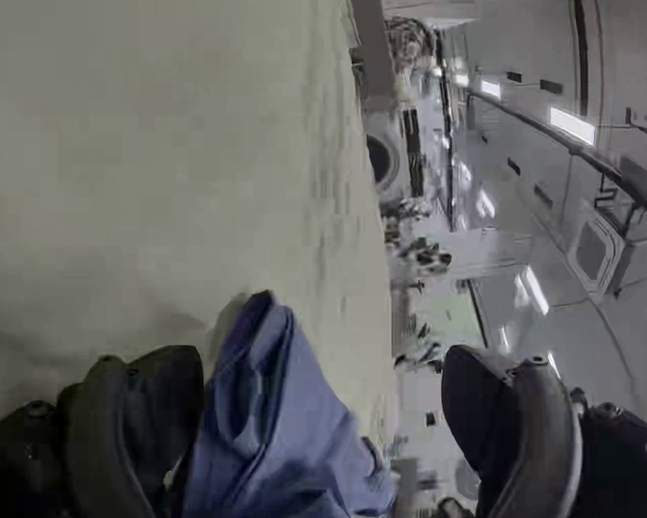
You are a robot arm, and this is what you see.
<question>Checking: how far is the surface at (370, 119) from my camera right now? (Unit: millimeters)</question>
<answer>1476</answer>
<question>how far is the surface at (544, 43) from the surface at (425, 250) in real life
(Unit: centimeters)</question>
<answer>608.1</answer>
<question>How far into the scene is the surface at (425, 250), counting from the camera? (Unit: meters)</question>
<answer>4.940</answer>
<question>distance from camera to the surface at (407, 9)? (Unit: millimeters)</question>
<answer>4205</answer>
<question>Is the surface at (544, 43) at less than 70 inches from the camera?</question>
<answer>No</answer>
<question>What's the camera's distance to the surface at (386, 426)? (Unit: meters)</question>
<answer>0.769</answer>
